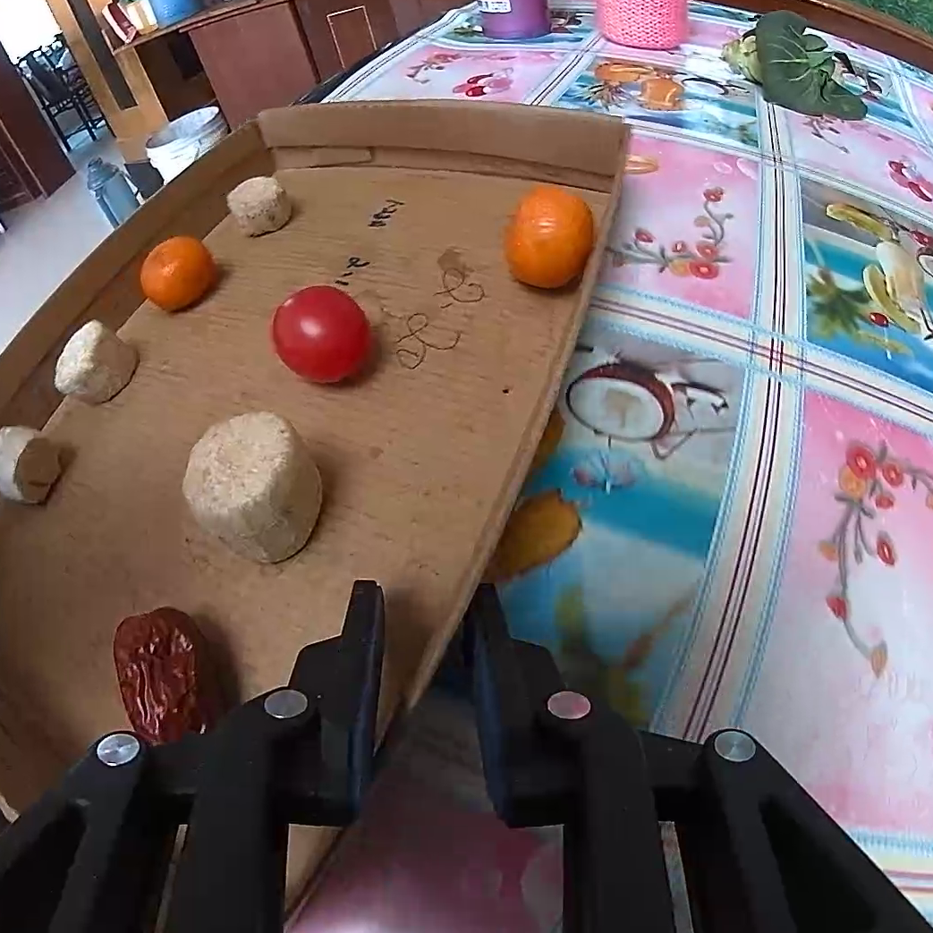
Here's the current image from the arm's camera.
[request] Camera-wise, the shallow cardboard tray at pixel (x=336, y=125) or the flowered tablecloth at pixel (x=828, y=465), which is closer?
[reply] The flowered tablecloth.
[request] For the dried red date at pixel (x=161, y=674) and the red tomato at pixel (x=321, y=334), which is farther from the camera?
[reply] It would be the red tomato.
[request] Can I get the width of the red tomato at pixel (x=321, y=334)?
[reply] Approximately 3.2 centimetres.
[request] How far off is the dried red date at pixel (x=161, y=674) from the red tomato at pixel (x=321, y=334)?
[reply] Best guess: 10.1 centimetres.
